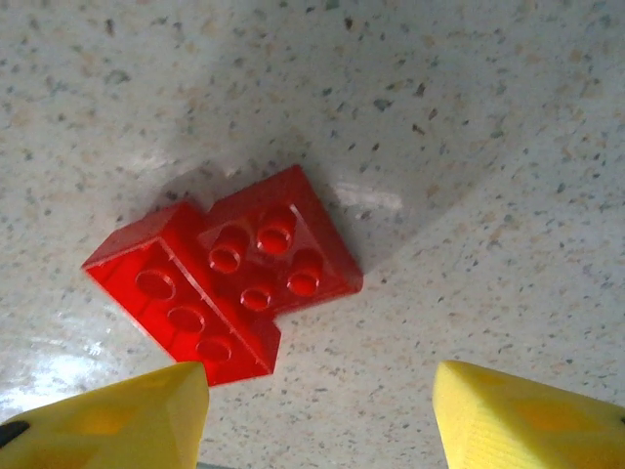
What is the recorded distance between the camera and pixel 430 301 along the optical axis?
138mm

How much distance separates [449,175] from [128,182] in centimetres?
9.9

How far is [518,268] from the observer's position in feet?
0.41

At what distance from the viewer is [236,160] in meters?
0.11

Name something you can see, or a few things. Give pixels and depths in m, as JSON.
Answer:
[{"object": "tabletop", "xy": [488, 147], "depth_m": 0.104}]

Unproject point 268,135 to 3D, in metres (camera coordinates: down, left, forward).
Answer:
(-0.029, 0.013, 0.108)

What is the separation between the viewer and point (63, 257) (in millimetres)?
143

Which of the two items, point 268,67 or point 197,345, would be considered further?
point 197,345

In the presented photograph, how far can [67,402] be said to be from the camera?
69 millimetres

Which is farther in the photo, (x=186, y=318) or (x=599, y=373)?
(x=599, y=373)

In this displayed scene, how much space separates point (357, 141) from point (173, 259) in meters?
0.06

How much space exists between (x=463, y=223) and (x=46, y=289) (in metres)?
0.16

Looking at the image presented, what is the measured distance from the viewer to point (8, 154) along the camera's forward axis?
120 millimetres

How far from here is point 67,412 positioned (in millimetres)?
66

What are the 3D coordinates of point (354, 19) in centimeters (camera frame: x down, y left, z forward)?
(-5.2, -0.9, 8.9)

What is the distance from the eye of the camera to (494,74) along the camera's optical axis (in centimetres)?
9.3

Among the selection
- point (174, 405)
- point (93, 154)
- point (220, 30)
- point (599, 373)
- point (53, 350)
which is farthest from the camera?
point (53, 350)

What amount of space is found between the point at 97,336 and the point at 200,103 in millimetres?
123
